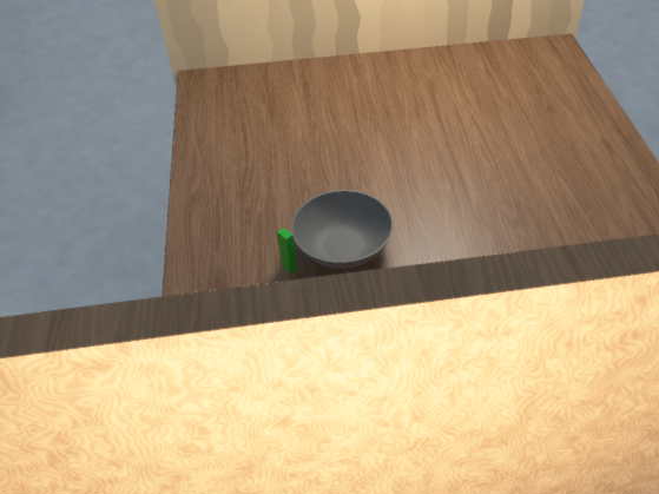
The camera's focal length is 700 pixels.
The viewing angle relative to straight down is 43 degrees.
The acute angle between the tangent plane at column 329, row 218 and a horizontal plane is 43 degrees.
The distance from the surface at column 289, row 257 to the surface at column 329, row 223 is 0.105m.
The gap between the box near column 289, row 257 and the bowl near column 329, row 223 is 0.005m.
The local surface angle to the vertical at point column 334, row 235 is 88 degrees.
